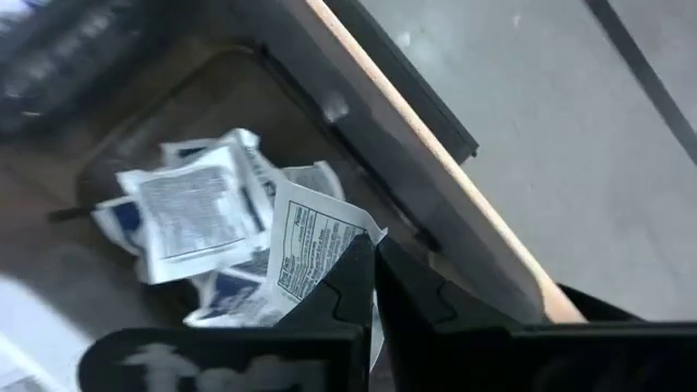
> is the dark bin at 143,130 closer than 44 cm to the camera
yes
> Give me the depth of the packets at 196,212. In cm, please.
14.1 cm
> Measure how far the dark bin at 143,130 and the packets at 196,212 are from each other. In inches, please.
2.8 in
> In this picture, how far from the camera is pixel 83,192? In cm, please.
17.8 cm
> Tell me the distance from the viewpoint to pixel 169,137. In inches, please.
7.2 in
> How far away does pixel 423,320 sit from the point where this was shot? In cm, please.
6.1 cm
